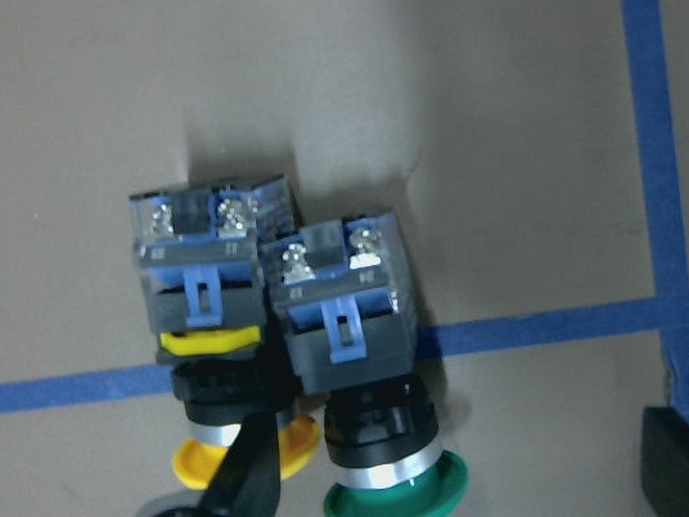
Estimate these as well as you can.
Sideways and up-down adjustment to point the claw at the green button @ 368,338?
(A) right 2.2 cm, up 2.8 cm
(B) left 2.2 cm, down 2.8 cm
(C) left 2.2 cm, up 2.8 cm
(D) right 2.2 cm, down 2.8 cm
C
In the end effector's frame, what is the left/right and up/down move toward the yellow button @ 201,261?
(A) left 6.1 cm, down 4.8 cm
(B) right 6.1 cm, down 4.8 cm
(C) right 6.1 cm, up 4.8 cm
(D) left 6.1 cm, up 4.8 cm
D
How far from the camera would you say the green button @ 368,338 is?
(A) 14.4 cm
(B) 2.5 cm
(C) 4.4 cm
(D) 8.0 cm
A
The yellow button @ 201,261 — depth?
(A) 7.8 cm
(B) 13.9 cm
B
